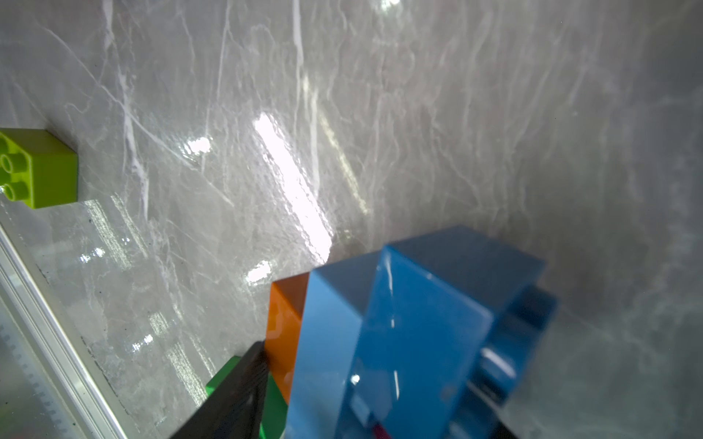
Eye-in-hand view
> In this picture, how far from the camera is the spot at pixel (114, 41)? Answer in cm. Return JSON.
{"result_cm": 11.4}
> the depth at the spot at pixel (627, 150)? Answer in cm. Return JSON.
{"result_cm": 6.4}
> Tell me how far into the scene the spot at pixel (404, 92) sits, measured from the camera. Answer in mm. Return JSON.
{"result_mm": 79}
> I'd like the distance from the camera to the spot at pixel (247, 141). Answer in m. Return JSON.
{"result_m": 0.103}
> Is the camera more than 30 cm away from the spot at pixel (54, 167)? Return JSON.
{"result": false}
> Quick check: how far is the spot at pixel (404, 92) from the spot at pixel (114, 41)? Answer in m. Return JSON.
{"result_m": 0.137}
